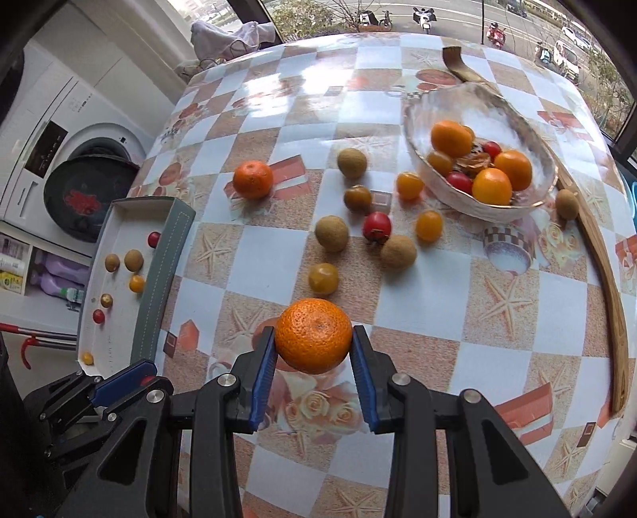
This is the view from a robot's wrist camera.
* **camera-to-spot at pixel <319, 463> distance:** 15.1 cm
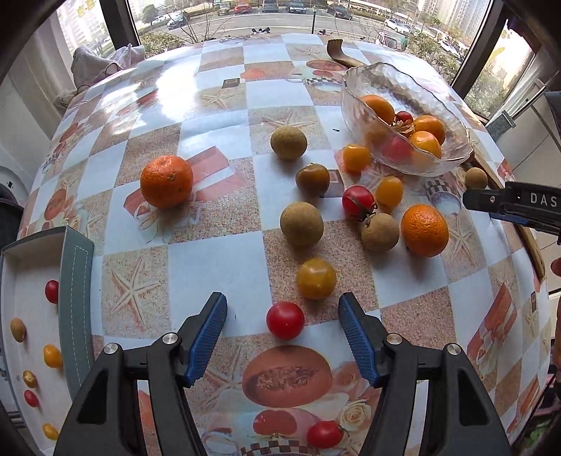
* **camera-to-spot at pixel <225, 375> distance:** 10.8 cm
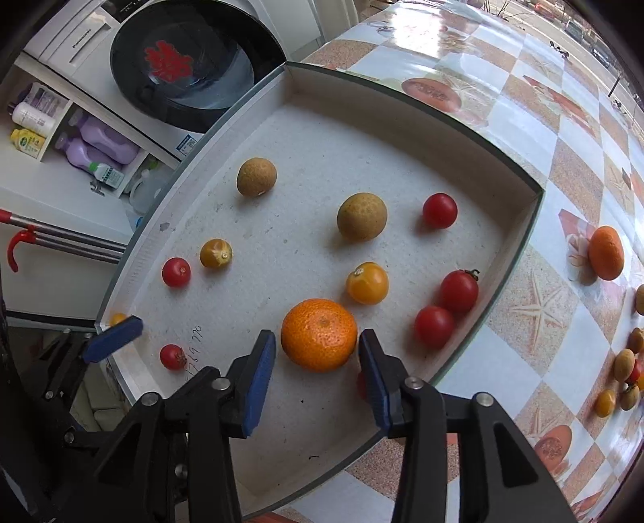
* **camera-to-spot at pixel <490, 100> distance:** 13.3 cm
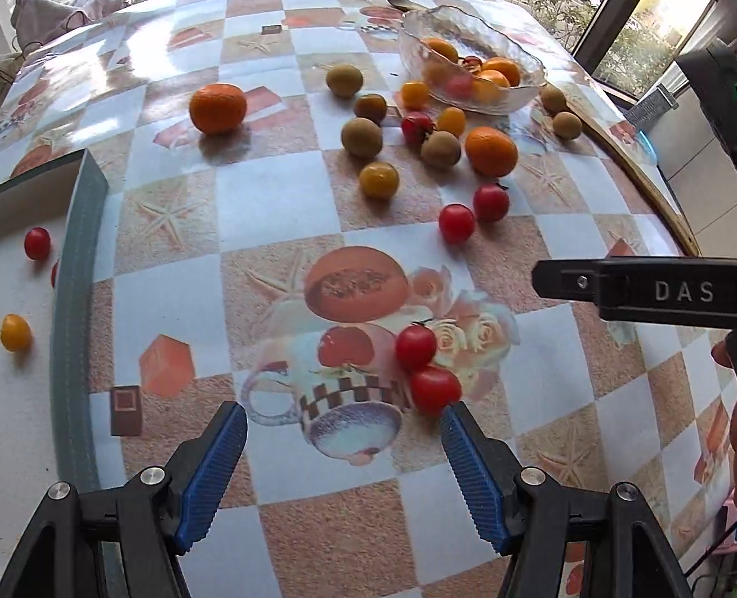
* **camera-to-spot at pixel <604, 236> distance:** 22.5 cm
